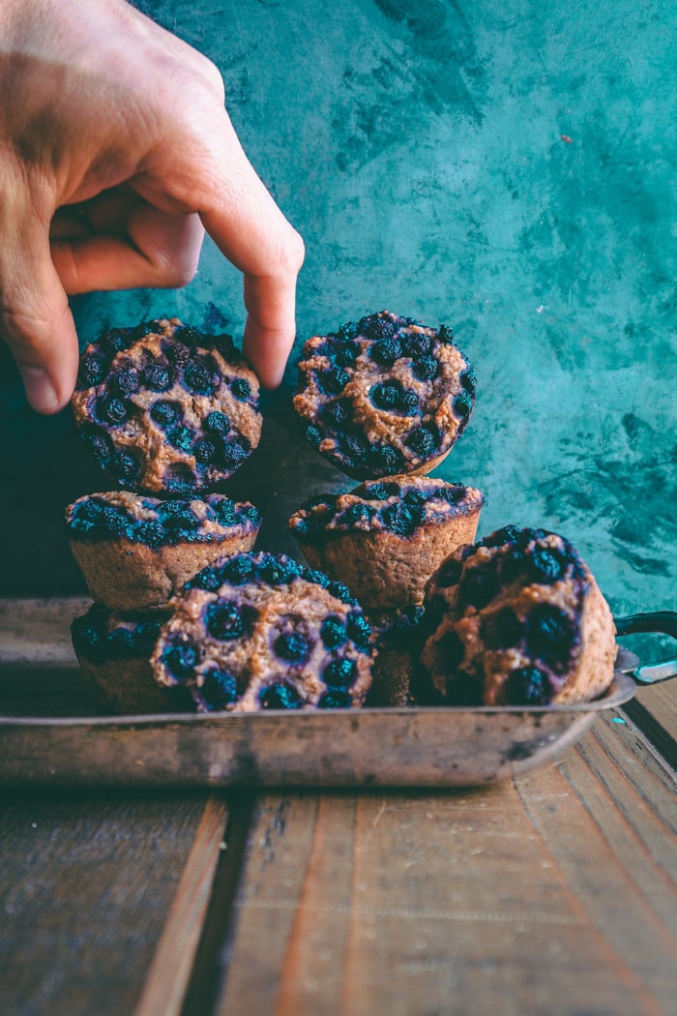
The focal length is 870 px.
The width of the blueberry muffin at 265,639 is 7 centimeters.
